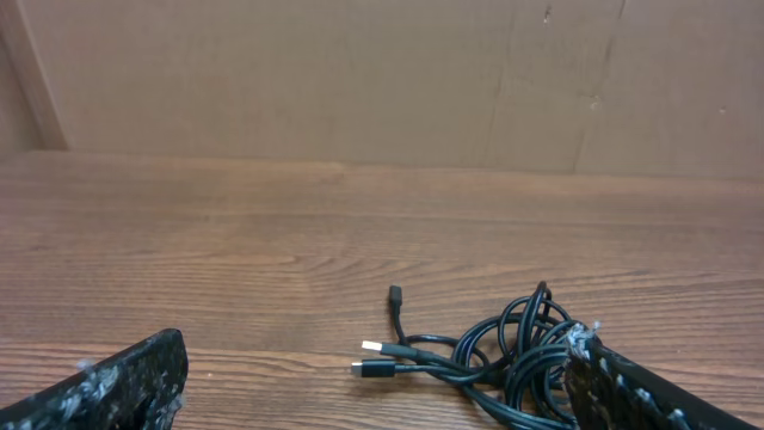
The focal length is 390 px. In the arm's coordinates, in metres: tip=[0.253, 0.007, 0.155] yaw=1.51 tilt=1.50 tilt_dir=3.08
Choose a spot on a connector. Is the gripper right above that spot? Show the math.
Connector: pixel (377, 368)
Where the gripper would land: below the picture
Error right in the picture: about 0.004 m
Error up in the picture: about 0.103 m
Picture right, in the arm's axes = (cos(yaw), sin(yaw)) = (cos(1.51), sin(1.51)) = (0.061, 0.998)
Picture up, in the arm's axes = (-sin(yaw), cos(yaw)) = (-0.998, 0.061)
Move = error right * picture right + error up * picture up = 0.004 * (0.061, 0.998) + 0.103 * (-0.998, 0.061) = (-0.103, 0.010) m
Goal = tip + move = (0.253, 0.007) + (-0.103, 0.010) = (0.150, 0.017) m
Length of the move = sqrt((-0.103)^2 + 0.010^2) = 0.103 m
Lined up (within 0.02 m)? 0.103 >= 0.02, so no
